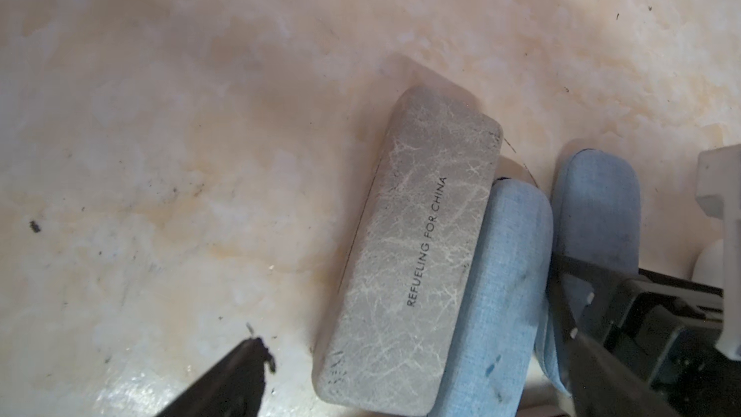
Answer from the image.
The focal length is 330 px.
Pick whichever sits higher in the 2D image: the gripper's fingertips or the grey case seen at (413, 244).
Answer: the grey case seen at (413, 244)
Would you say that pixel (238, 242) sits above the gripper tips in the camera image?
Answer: yes
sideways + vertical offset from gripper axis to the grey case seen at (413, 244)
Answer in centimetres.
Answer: 0.1 centimeters to the right, then 2.5 centimeters down
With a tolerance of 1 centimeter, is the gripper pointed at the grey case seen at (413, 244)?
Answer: no
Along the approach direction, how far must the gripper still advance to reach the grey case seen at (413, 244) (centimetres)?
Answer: about 7.8 centimeters
